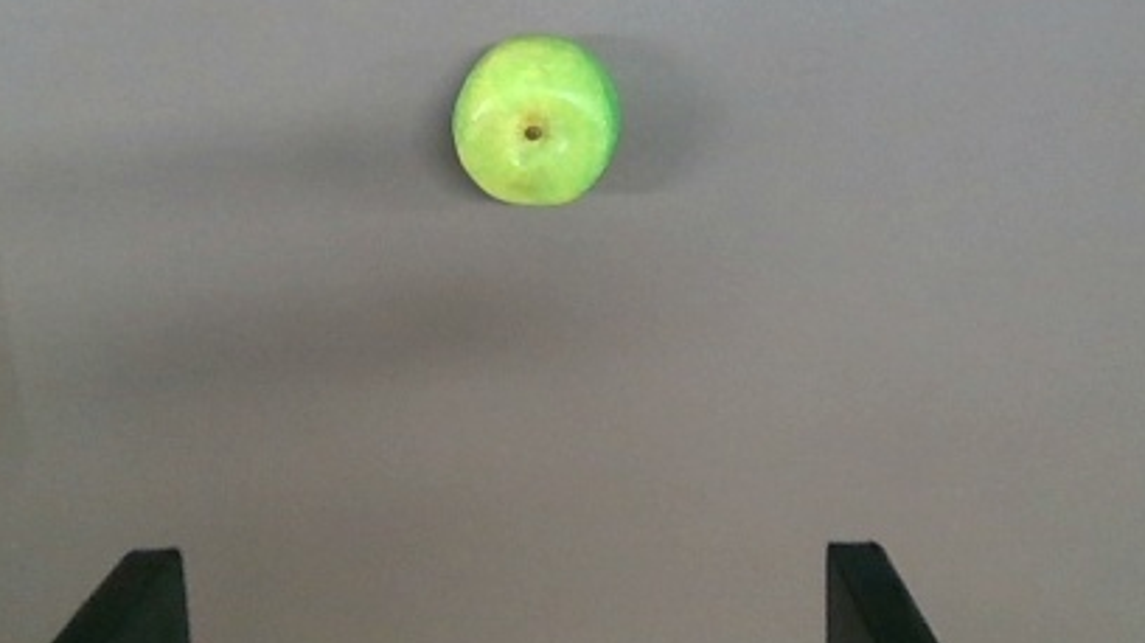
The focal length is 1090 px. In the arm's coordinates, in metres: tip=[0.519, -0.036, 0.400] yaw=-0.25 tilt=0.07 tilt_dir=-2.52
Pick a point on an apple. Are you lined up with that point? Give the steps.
Apple: at (537, 110)
Going straight down, the gripper lands at: (581, 174)
Gap right in the image ≈ -0.020 m
Gap up in the image ≈ 0.030 m
Image right, in the arm's axes = (cos(yaw), sin(yaw)) = (cos(-0.25), sin(-0.25)) = (0.969, -0.247)
Image up, in the arm's axes = (-sin(yaw), cos(yaw)) = (0.247, 0.969)
Move = gap right × image right + gap up × image up = -0.020 × (0.969, -0.247) + 0.030 × (0.247, 0.969) = (-0.012, 0.034) m
Target = tip + move = (0.519, -0.036) + (-0.012, 0.034) = (0.507, -0.002) m
Length of the move = √((-0.012)² + 0.034²) = 0.036 m
Lined up (within 0.02 m)? 0.036 ≥ 0.02, so no
